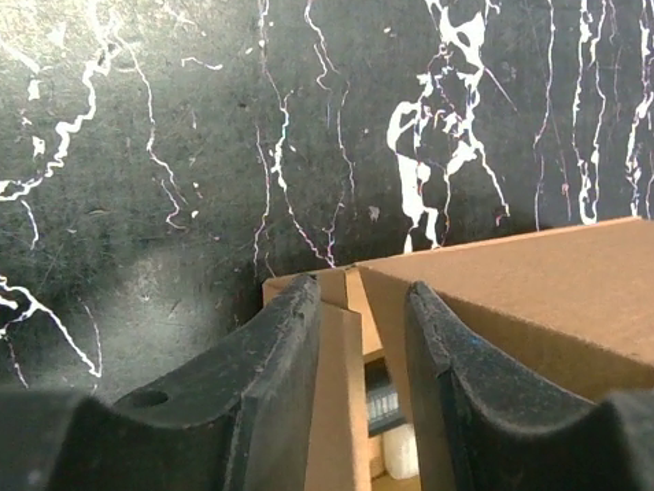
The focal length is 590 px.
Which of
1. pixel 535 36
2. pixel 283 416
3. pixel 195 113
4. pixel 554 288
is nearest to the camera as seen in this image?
pixel 283 416

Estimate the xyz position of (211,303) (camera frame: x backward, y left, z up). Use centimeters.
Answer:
(-20.1, 3.8, -1.9)

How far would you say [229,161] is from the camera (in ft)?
0.638

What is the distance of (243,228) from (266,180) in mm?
18

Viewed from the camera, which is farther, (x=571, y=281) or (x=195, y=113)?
(x=195, y=113)

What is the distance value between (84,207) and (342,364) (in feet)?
0.280

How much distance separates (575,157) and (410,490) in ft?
0.622

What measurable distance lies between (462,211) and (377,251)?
51 mm

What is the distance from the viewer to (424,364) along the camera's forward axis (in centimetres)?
10.0

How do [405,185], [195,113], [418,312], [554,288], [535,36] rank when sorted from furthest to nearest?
[535,36] → [405,185] → [195,113] → [554,288] → [418,312]

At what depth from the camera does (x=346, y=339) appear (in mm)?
172

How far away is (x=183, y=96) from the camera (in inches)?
7.13

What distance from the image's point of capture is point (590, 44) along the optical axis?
29.9cm

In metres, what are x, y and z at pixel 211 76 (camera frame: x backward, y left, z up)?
(-0.185, 0.036, 0.053)

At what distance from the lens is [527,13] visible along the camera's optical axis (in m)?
0.266

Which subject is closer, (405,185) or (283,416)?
(283,416)

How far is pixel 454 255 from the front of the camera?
7.38 inches

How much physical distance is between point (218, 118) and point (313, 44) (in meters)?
0.044

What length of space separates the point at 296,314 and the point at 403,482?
7.02 inches

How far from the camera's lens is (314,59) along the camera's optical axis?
205 millimetres

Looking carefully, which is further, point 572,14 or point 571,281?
point 572,14

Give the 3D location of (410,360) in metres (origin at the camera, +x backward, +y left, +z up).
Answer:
(-0.122, -0.017, -0.023)

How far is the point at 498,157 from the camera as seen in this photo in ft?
0.895
